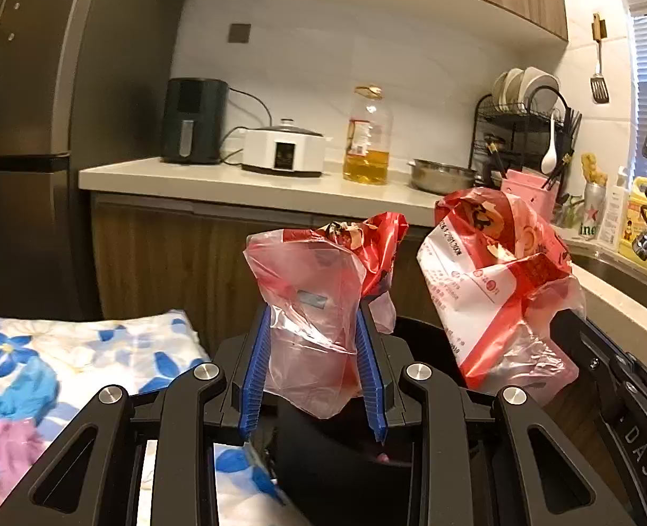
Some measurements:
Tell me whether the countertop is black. No, the countertop is a light, whitish colour.
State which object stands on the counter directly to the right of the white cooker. A bottle of yellow oil
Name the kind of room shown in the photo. A kitchen
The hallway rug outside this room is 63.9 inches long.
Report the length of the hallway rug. The hallway rug is 63.9 inches long.
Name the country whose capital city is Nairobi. Nairobi is the capital of Kenya.
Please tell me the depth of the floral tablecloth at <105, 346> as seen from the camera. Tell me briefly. 35.3 centimetres, roughly.
